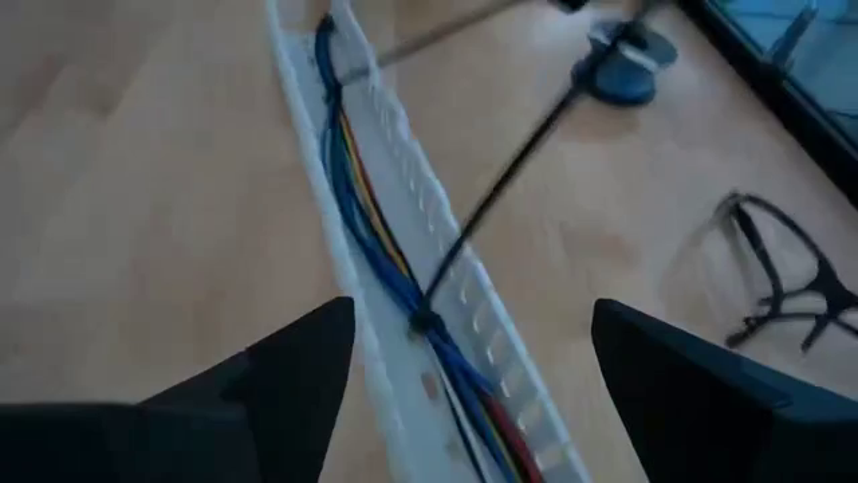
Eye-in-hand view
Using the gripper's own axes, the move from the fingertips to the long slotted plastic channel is 2 centimeters left, 8 centimeters down and 5 centimeters forward.
